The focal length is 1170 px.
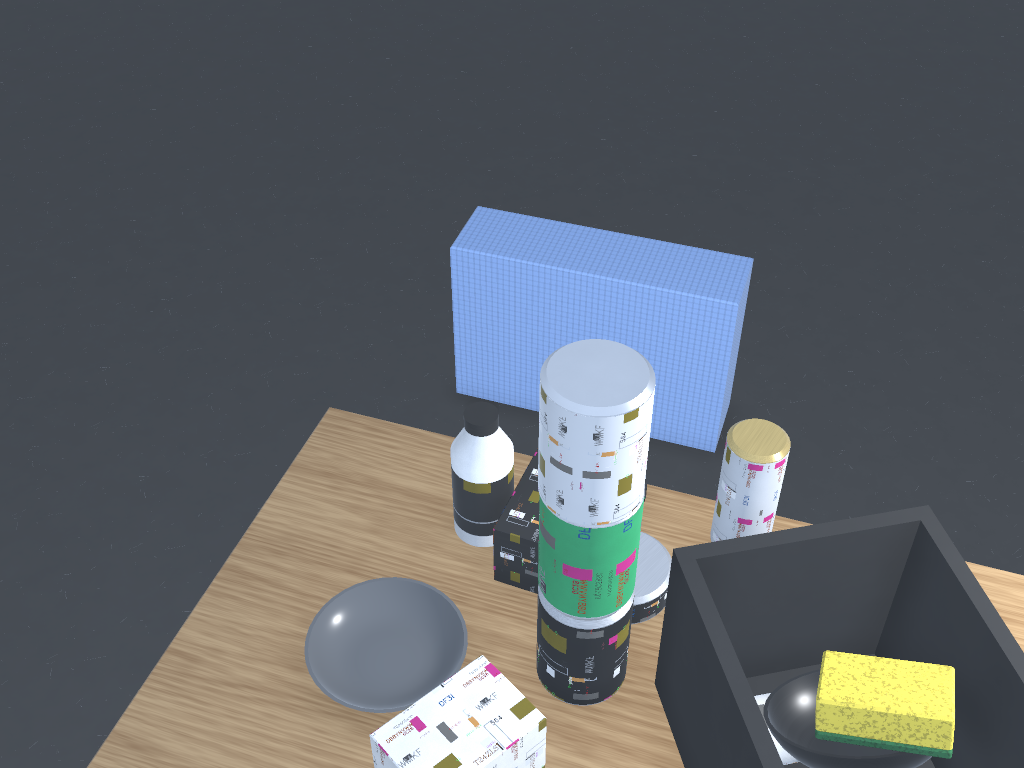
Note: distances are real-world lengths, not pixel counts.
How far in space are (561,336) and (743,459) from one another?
146.0 cm

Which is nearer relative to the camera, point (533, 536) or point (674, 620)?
point (674, 620)

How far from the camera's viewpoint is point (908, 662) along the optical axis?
0.79 meters

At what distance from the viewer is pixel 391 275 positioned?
2962 millimetres

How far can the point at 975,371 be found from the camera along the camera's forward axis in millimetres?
2683

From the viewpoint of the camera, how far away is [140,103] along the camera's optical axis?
363.0 cm

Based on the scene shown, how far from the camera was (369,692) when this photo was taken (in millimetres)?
948

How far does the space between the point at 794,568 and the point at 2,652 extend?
67.63 inches

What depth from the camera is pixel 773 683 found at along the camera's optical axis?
0.95 m

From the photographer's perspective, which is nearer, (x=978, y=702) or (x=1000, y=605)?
(x=978, y=702)

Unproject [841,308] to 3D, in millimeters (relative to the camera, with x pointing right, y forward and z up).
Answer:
(806, 2858, 185)

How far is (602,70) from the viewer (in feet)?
12.43

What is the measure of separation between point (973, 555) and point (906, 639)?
1.49m

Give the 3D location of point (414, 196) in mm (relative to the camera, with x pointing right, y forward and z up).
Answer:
(-270, 3234, 519)

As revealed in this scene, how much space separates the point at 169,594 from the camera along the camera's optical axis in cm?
221.1

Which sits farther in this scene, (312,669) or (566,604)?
(312,669)

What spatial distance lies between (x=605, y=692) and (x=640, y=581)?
0.342 ft
